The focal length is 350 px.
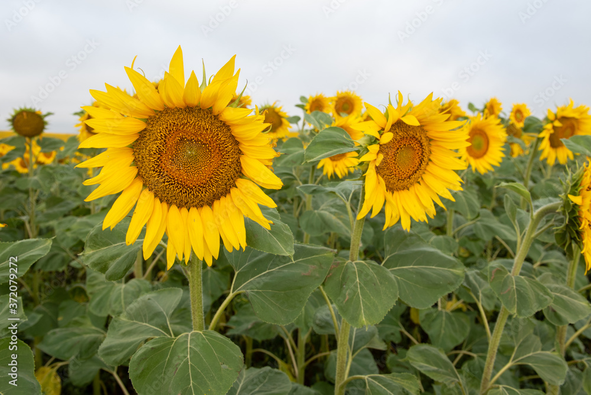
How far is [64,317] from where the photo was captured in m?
2.95

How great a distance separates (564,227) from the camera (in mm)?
1651

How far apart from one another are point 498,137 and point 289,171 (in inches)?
92.0

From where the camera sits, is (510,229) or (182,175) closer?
(182,175)

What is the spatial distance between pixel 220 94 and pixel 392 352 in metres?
3.35

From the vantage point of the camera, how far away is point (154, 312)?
1.58 metres

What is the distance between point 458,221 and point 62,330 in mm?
3612

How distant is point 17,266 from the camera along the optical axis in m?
1.37

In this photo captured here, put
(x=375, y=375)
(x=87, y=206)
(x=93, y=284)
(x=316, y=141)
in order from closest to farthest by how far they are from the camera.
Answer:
(x=316, y=141) → (x=375, y=375) → (x=93, y=284) → (x=87, y=206)

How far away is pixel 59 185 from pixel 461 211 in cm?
615

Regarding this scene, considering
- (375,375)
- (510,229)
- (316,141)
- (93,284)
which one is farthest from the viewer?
(510,229)

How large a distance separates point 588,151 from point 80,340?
340 centimetres

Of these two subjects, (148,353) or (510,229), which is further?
(510,229)

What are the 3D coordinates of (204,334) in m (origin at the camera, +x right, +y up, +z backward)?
(-0.32, -0.48, -1.23)

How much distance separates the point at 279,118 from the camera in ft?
15.2

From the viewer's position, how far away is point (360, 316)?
4.25 ft

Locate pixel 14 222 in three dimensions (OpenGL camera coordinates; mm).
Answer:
(-3171, -277, -3979)

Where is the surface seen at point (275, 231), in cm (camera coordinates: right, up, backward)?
(-7, -12, -127)

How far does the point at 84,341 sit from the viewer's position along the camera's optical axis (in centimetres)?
242

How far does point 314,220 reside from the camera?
2400mm

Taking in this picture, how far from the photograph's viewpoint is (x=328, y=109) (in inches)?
193

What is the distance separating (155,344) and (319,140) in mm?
945

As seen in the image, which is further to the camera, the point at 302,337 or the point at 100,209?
the point at 100,209
